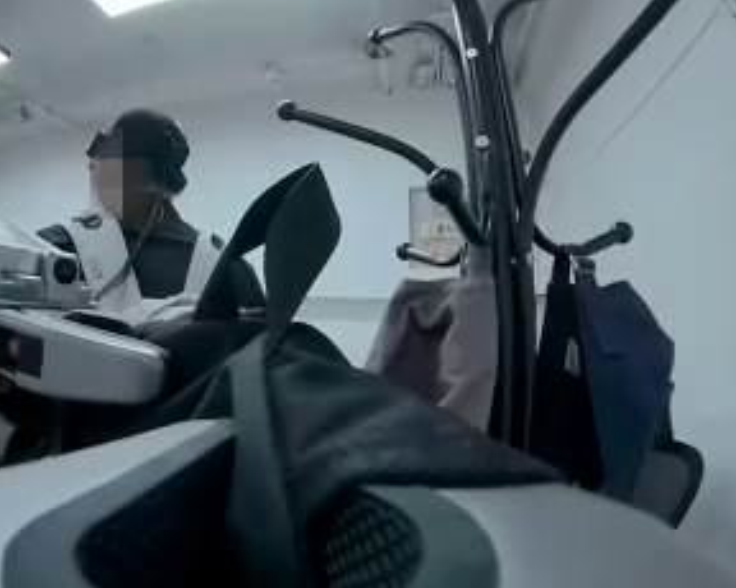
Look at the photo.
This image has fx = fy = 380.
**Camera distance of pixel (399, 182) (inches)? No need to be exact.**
about 105 in

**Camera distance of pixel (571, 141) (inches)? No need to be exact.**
about 81 in

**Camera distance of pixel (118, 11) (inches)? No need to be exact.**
about 54 in

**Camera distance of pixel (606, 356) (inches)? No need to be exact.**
about 11 in

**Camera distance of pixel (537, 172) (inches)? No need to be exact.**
about 12 in

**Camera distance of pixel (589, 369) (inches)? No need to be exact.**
about 11 in

